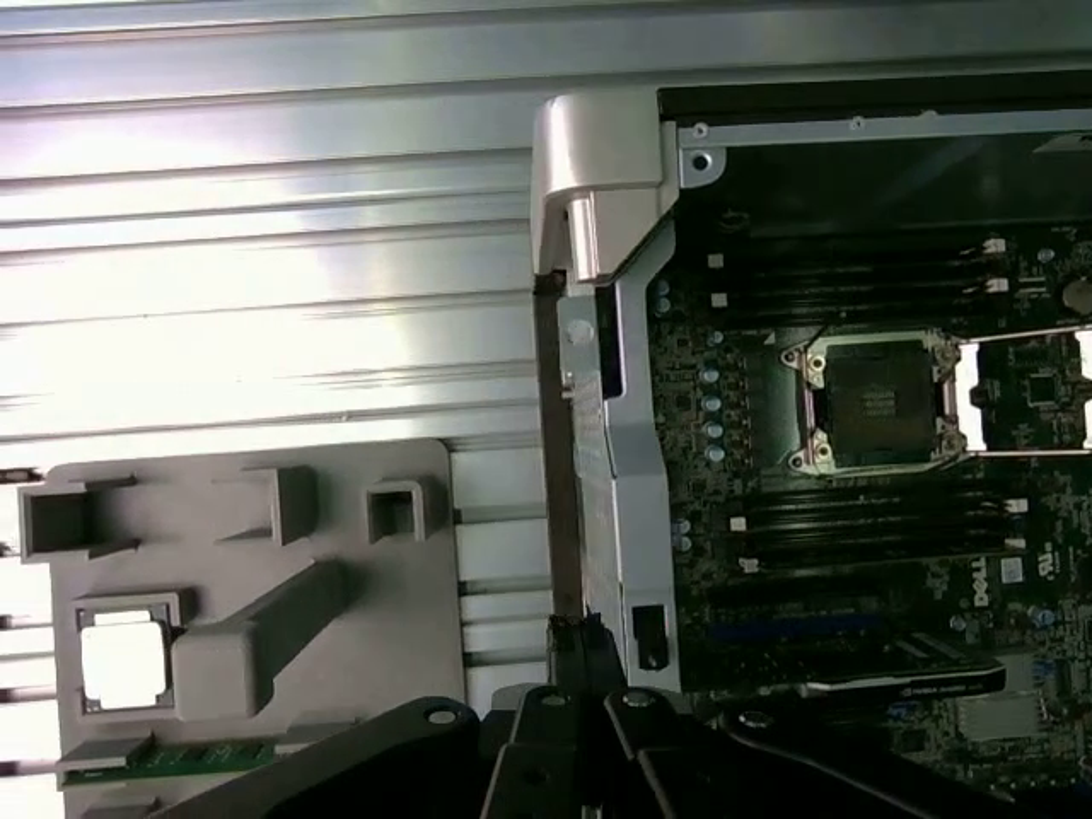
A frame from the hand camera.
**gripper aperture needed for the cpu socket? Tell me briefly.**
About 8.3cm, judging by the image.

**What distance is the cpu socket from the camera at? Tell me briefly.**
Roughly 35.9cm.

